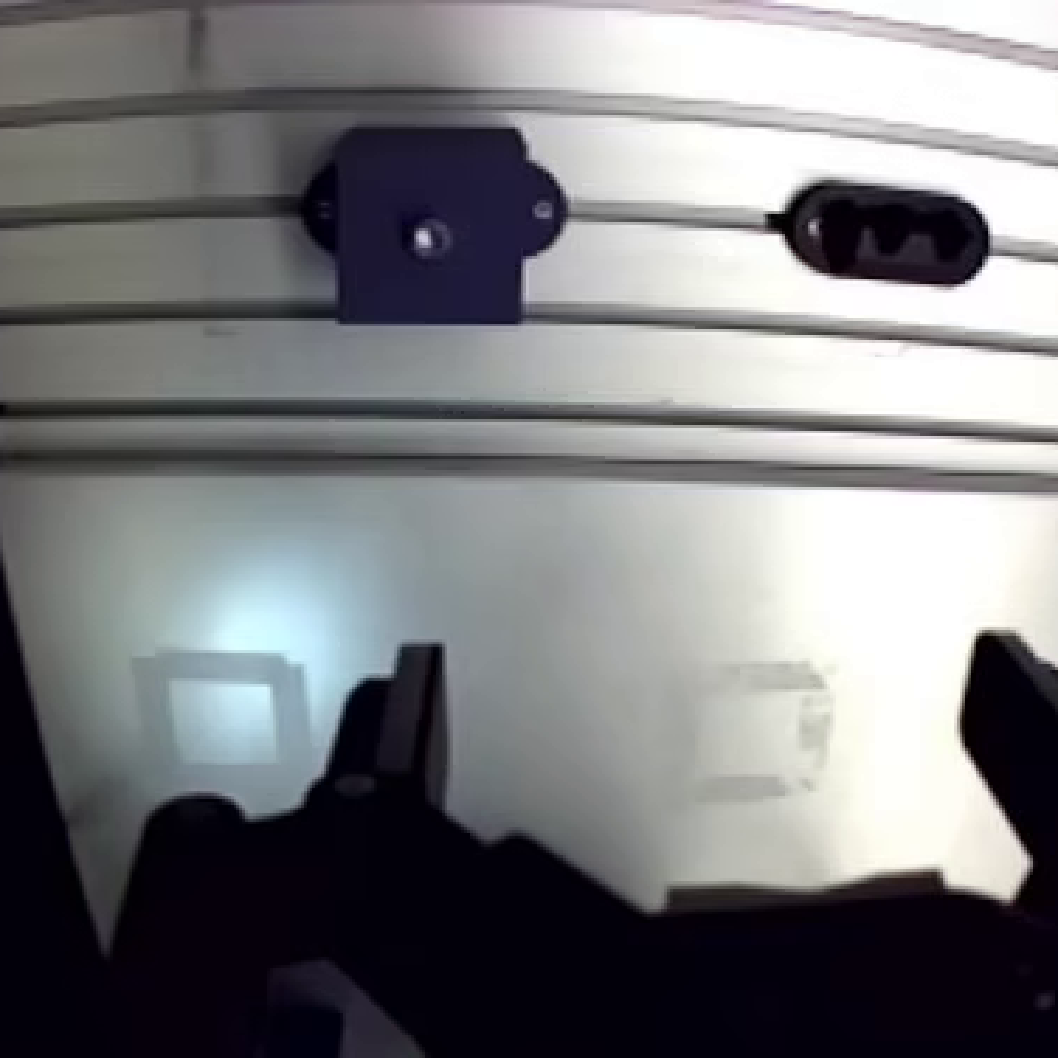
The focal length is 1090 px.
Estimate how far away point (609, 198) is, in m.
0.476
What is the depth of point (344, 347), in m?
0.504
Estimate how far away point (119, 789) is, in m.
0.604
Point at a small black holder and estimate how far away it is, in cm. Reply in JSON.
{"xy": [431, 204], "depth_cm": 40.8}
